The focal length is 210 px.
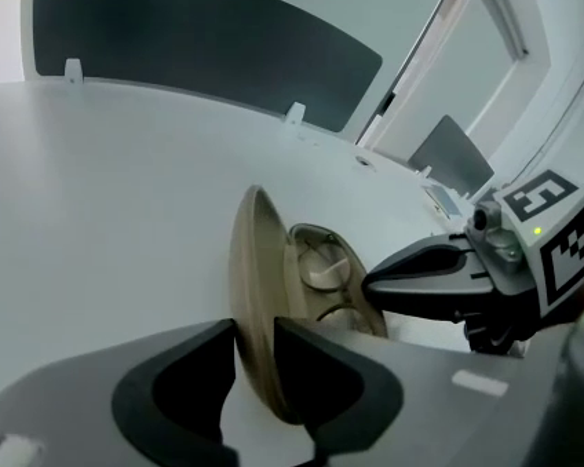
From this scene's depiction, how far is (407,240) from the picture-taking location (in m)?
0.389

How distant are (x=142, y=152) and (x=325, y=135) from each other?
1.578 ft

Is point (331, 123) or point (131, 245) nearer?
point (131, 245)

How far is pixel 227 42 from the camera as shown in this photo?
0.307 metres

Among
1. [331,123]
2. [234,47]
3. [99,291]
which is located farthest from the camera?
[331,123]

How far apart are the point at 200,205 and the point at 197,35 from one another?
14.60 inches

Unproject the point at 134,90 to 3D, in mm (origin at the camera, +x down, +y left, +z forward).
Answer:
(-304, 322, 302)

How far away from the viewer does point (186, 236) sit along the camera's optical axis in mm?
181

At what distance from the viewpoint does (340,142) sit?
57.7cm

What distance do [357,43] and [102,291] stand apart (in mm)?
619

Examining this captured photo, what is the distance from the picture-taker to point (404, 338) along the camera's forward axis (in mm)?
234

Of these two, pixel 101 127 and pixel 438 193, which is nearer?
pixel 101 127

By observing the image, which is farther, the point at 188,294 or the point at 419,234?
the point at 419,234

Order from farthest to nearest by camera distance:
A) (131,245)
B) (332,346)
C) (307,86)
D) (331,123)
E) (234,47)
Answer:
(331,123), (307,86), (234,47), (131,245), (332,346)

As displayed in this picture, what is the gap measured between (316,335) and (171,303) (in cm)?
11.7

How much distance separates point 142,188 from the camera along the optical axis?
18.7 centimetres

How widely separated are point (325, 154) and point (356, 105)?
0.198 metres

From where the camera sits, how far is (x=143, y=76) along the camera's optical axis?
300 mm

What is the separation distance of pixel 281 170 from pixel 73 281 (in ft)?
1.009

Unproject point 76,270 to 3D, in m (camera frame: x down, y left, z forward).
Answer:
(0.033, 0.166, 0.110)

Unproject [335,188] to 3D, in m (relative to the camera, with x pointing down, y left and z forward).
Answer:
(-0.083, -0.081, 0.378)

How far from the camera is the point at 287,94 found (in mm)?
438

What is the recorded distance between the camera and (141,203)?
17.6 cm
